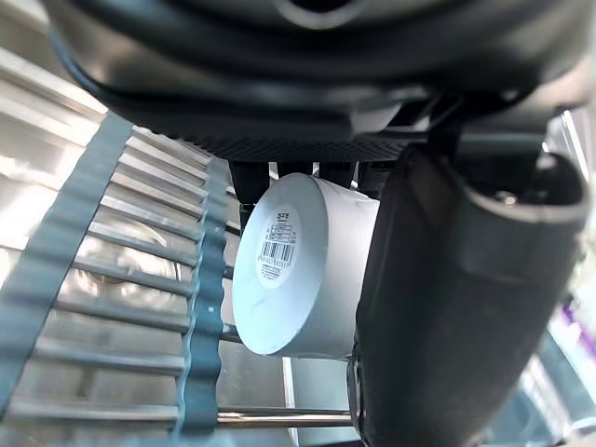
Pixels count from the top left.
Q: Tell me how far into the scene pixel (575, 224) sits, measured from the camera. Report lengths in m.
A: 0.040 m
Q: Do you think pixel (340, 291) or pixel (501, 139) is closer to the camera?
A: Pixel (501, 139)
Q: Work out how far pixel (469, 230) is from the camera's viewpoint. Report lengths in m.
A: 0.042 m
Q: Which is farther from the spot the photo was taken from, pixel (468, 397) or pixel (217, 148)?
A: Pixel (217, 148)
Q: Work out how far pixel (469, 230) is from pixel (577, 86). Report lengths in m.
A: 0.029 m
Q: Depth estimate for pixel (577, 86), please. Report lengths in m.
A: 0.043 m
